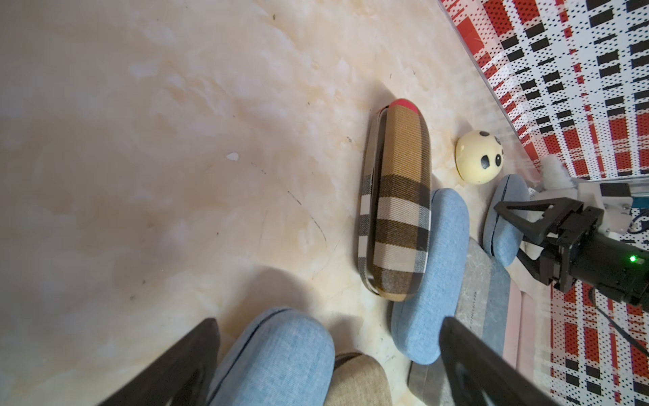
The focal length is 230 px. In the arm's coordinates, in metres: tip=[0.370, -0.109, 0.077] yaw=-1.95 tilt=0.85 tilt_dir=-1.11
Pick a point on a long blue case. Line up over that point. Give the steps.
Long blue case: pixel (281, 352)
Going straight down, the gripper lands at: (279, 303)
Offset right in the image ~ -0.005 m
Offset up in the image ~ -0.019 m
Image right, in the arm's axes = (cos(yaw), sin(yaw)) = (cos(-1.95), sin(-1.95)) = (-0.370, -0.929)
Image up, in the arm's axes = (-sin(yaw), cos(yaw)) = (0.929, -0.370)
Move = offset right * image right + offset up * image up = -0.005 * (-0.370, -0.929) + (-0.019) * (0.929, -0.370) = (-0.016, 0.012) m
Target = tip + move = (0.370, -0.109) + (-0.016, 0.012) = (0.354, -0.097) m
Distance to move = sqrt((-0.016)**2 + 0.012**2) = 0.02000 m
Lined up already (within 0.02 m)? 0.02000 >= 0.02, so no
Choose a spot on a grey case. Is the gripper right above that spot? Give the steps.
Grey case: pixel (481, 281)
Going straight down, the gripper lands at: (279, 303)
Offset right in the image ~ 0.239 m
Offset up in the image ~ -0.016 m (measured parallel to the ground, though from here the point appears above the landing spot)
Image right, in the arm's axes = (cos(yaw), sin(yaw)) = (cos(-1.95), sin(-1.95)) = (-0.370, -0.929)
Image up, in the arm's axes = (-sin(yaw), cos(yaw)) = (0.929, -0.370)
Move = offset right * image right + offset up * image up = 0.239 * (-0.370, -0.929) + (-0.016) * (0.929, -0.370) = (-0.103, -0.216) m
Target = tip + move = (0.370, -0.109) + (-0.103, -0.216) = (0.267, -0.325) m
Distance to move = sqrt((-0.103)**2 + (-0.216)**2) = 0.239 m
Lined up (within 0.02 m)? 0.239 >= 0.02, so no
